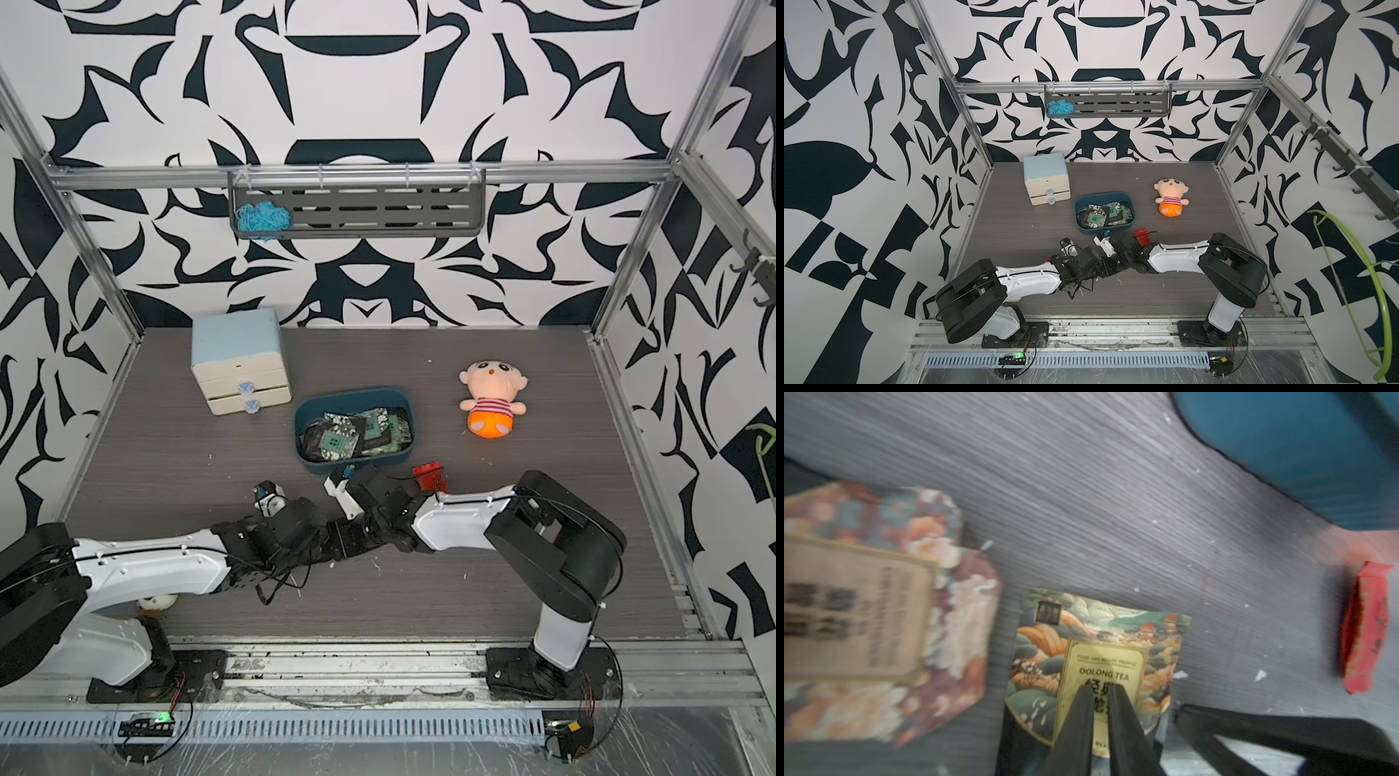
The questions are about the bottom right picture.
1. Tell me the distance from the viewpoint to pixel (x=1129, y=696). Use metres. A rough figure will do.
0.10 m
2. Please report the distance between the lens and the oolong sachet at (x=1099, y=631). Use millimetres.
93 mm
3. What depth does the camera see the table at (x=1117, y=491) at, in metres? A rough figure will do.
0.10 m
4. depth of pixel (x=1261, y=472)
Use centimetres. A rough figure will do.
13 cm
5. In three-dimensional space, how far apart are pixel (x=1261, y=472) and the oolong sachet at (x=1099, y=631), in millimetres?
131 mm
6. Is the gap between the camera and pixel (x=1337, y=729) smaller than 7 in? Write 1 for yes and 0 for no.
1
